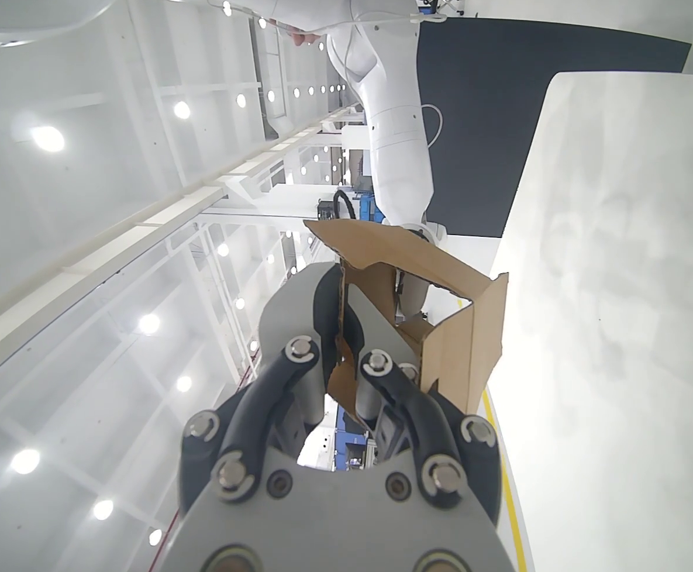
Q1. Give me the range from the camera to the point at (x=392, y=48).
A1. 0.35 m

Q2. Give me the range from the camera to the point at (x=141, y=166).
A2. 4.55 m

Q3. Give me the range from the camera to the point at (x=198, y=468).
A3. 0.06 m

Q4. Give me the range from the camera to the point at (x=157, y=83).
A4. 4.42 m

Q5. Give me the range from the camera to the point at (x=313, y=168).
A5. 7.62 m

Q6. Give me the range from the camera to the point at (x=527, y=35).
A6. 0.81 m

